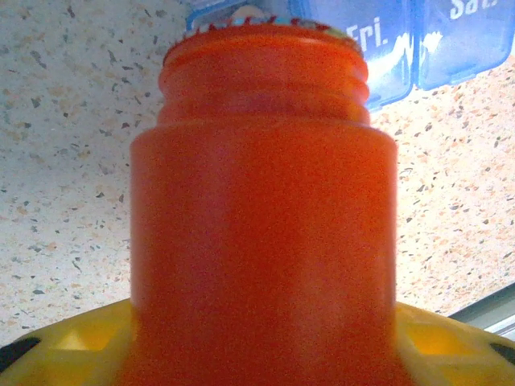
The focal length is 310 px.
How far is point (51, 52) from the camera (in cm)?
9.1
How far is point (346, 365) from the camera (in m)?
0.053
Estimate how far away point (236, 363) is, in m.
0.050
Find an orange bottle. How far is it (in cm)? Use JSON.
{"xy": [261, 225], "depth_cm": 5.0}
